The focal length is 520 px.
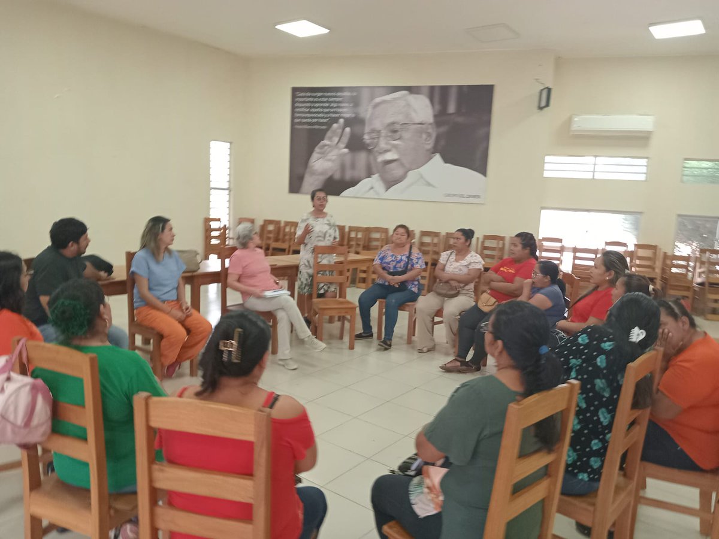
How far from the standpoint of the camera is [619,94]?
767cm

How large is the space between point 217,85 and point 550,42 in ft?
17.4

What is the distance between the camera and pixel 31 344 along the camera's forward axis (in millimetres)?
1559

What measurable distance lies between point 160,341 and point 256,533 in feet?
8.35

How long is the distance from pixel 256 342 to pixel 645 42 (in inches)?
296

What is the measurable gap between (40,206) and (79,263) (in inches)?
165

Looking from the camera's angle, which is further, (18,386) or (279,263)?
(279,263)

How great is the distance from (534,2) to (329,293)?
3.89 metres

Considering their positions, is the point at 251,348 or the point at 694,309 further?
the point at 694,309

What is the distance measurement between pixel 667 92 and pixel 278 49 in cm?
595

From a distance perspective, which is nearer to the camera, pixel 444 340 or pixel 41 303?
pixel 41 303

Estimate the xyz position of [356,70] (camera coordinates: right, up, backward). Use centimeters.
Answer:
(-4, 328, -856)

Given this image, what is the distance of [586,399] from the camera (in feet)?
5.93

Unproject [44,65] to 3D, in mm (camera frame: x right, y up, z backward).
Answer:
(-3917, 2533, -6453)

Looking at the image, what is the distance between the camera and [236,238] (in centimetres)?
430

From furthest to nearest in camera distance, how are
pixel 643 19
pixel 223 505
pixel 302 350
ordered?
pixel 643 19 → pixel 302 350 → pixel 223 505

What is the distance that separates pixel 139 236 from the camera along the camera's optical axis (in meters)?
7.93

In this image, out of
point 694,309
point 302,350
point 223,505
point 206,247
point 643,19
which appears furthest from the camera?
point 206,247

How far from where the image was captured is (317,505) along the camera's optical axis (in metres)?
1.70

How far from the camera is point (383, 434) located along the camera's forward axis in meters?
3.10

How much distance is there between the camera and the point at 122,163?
7516 mm

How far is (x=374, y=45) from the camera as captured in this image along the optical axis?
7906 mm

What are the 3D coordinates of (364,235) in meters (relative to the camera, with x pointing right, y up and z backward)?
(0.08, 0.56, -8.47)
